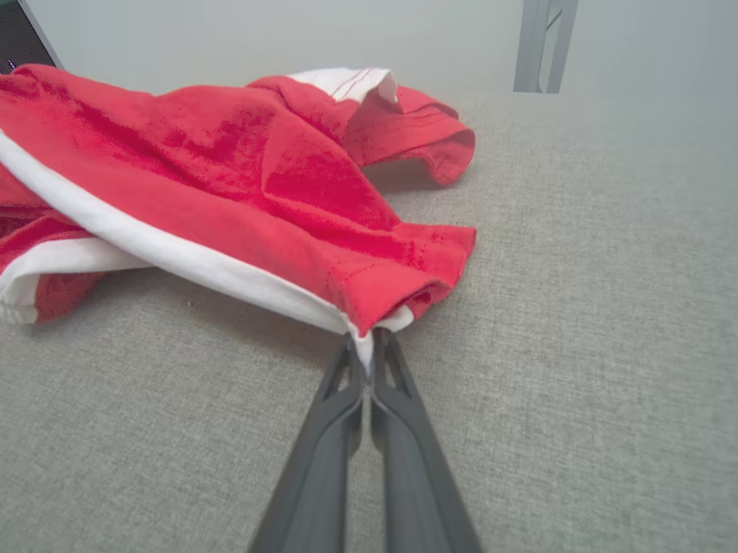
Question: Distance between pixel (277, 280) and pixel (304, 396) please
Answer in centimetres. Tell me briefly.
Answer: Best guess: 4.3 centimeters.

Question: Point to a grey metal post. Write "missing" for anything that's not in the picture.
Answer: (536, 46)

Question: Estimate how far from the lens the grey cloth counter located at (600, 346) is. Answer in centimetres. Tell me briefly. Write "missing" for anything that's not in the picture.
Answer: Maybe 13.3 centimeters.

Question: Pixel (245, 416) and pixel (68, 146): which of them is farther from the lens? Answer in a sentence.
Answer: Pixel (68, 146) is further away.

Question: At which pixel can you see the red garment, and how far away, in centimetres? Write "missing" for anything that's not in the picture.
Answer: (239, 169), 17.2 centimeters

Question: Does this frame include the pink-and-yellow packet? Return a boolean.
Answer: False

